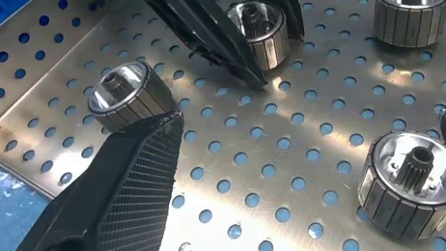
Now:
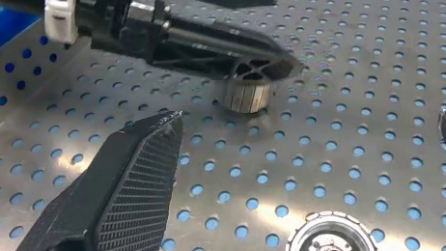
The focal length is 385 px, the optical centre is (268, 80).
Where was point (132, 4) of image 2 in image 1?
moved
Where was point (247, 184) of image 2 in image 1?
[322, 109]
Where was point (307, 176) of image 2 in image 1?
[387, 107]
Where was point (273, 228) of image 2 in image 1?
[346, 155]
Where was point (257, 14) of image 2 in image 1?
out of view
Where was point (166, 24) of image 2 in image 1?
moved
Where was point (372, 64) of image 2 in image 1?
out of view
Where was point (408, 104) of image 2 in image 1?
out of view
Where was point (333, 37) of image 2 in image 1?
out of view
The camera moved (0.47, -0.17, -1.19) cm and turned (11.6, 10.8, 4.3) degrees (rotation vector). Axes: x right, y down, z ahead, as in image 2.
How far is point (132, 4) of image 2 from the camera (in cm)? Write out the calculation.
Match in image 1: it moved, so can't triangulate
Estimated depth ≈ 16.7 cm
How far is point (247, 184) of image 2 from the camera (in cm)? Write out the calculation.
Match in image 1: (322, 109)
Lens distortion: small
Without the rotation = (322, 109) rotated by (-11.6, -10.8, -4.3) degrees = (255, 188)
Parallax in x = 255 − 247 = 8 px, too small to triangulate
Estimated depth ≈ 20.7 cm
